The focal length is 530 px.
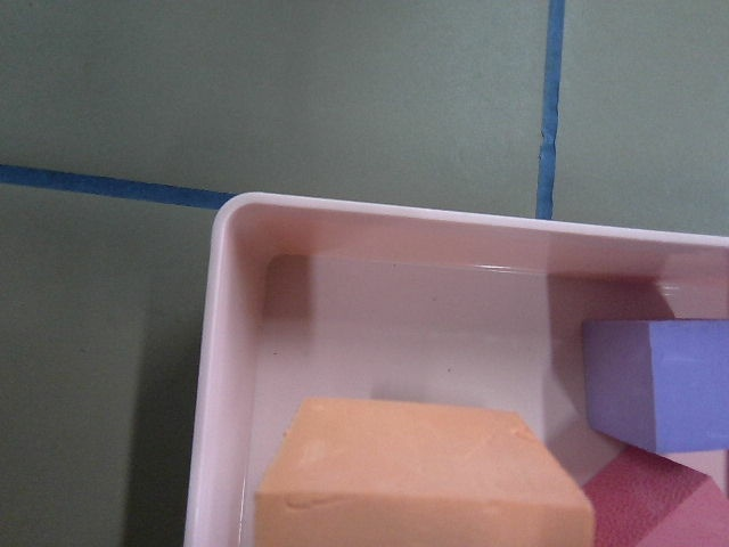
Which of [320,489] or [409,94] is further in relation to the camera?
[409,94]

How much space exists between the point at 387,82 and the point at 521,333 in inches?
6.53

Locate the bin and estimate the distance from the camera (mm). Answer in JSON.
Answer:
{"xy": [228, 341], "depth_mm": 212}

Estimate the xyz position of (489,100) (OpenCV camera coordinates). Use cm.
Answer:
(7.4, -10.5, 31.8)

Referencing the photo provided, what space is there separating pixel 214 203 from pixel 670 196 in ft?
0.899

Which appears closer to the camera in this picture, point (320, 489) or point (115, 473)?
point (320, 489)

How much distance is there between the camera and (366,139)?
1.008 feet

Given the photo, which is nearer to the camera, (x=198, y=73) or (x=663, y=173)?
(x=198, y=73)

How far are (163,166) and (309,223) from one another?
12.1 centimetres

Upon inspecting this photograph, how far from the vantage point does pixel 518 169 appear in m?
0.317

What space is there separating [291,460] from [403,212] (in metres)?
0.097

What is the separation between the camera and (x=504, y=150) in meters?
0.317

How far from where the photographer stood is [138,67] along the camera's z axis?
29.5 centimetres

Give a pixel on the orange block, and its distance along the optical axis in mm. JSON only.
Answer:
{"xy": [422, 478], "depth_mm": 153}

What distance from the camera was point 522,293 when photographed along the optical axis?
1.015ft

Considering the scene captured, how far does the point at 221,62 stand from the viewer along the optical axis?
30.1 centimetres

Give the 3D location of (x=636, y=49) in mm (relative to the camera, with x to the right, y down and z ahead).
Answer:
(170, -142, 331)

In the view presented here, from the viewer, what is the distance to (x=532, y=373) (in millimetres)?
307

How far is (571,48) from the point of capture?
326 mm
